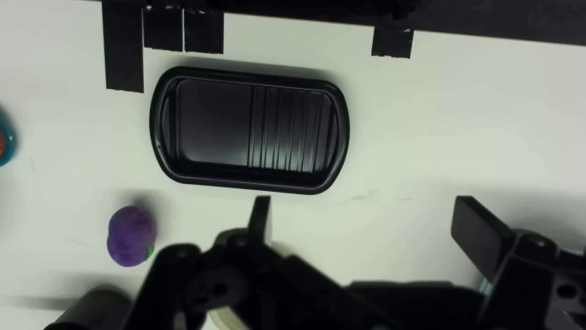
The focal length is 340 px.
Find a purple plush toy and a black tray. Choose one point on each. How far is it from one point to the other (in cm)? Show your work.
Purple plush toy: pixel (131, 236), depth ~ 44.8 cm
Black tray: pixel (213, 123), depth ~ 45.6 cm
Difference in the image plane ~ 18.6 cm
Depth difference = 45.6 - 44.8 = 0.8 cm
Total distance = sqrt(difference in the image plane**2 + depth difference**2) = sqrt(18.6**2 + 0.8**2) = 18.6 cm
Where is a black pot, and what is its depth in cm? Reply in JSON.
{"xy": [98, 309], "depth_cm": 49.8}
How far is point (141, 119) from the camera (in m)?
0.459
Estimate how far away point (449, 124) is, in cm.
45.6
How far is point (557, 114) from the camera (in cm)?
45.1
